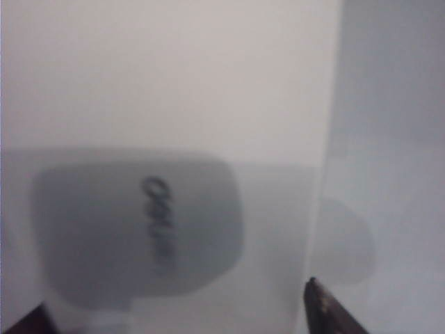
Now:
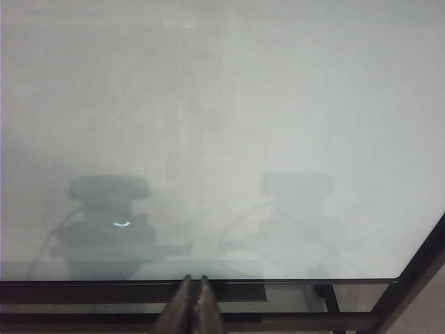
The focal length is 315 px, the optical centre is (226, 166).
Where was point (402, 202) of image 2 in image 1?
out of view
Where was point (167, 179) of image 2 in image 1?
out of view
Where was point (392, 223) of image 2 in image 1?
out of view
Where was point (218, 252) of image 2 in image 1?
out of view
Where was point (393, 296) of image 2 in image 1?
out of view
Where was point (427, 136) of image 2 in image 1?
out of view
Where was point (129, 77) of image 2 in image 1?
out of view
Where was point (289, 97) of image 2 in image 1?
out of view
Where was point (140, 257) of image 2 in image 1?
out of view
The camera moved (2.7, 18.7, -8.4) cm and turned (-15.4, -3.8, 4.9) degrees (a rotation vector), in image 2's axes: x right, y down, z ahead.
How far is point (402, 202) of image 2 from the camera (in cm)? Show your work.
Match in image 1: out of view, so can't triangulate
Estimated depth ≈ 40.5 cm
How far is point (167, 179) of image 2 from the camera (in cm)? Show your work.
Match in image 1: out of view, so can't triangulate
Estimated depth ≈ 35.4 cm
